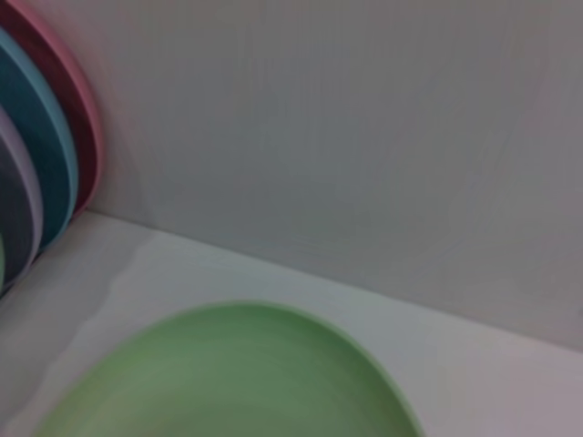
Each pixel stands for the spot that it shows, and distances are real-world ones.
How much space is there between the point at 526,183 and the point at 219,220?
20.8 cm

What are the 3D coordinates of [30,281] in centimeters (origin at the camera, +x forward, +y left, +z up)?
(39.3, 18.9, -4.4)

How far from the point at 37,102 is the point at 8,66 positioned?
0.079 feet

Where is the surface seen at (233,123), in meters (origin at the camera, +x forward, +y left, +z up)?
(0.344, 0.040, 0.060)

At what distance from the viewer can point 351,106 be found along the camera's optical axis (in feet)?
1.020

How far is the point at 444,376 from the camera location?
13.66 inches

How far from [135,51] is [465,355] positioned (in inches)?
11.08

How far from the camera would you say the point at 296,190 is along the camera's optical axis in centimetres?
36.2

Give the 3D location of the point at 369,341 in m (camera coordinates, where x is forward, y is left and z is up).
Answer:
(0.363, -0.047, -0.080)

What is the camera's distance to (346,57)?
11.58 inches

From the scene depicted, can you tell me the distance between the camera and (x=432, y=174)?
32.1 centimetres

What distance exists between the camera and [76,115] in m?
0.359

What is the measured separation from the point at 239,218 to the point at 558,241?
20.7 centimetres

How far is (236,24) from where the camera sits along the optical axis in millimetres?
303

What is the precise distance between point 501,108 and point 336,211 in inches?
4.80

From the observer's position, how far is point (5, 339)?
356mm

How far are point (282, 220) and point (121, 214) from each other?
0.138 meters

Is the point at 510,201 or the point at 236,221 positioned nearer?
the point at 510,201

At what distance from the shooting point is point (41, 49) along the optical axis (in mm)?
338
